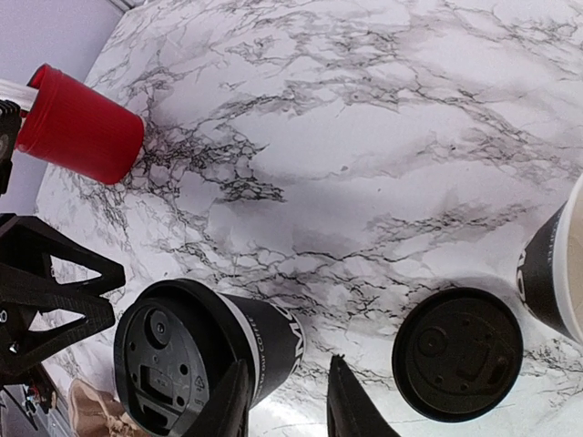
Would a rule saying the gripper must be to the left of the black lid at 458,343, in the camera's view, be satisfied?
yes
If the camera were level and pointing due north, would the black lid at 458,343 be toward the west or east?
east
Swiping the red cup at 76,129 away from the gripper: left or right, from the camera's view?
left
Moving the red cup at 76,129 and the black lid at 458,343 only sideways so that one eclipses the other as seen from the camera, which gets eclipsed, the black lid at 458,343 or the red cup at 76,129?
the red cup
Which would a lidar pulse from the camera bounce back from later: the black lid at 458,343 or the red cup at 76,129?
the red cup
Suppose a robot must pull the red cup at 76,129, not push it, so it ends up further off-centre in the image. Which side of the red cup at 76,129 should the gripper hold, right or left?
left
